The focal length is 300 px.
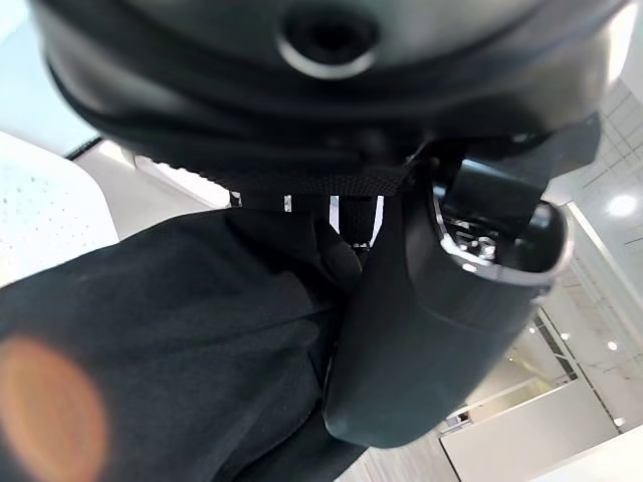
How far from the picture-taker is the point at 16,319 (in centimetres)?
7.6

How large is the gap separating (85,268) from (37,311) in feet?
0.048

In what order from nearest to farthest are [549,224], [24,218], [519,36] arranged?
1. [519,36]
2. [549,224]
3. [24,218]

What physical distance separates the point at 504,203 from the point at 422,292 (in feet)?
0.079

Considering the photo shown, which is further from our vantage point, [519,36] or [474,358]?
[474,358]

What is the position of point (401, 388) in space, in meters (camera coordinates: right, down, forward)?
(0.017, 0.035, 0.079)

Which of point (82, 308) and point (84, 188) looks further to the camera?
point (84, 188)

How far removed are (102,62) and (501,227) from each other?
80mm

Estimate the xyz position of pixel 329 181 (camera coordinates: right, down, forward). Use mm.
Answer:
(-2, -18, 75)

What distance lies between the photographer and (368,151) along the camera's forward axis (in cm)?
6.2

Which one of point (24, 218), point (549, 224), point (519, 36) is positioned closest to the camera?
point (519, 36)

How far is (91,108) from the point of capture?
2.54 inches

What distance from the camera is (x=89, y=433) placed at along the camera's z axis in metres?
0.071

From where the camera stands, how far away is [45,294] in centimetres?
7.8

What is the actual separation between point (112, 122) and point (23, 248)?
0.331 m

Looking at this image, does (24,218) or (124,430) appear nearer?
(124,430)

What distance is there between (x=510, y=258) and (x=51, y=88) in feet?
1.054

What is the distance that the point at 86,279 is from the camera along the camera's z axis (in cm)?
8.1

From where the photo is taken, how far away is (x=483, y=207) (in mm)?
62

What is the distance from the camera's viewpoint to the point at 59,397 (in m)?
0.072

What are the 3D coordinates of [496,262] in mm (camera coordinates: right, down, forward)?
(33, 2, 62)

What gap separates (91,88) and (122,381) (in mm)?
65

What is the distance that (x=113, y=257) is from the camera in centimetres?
8.7
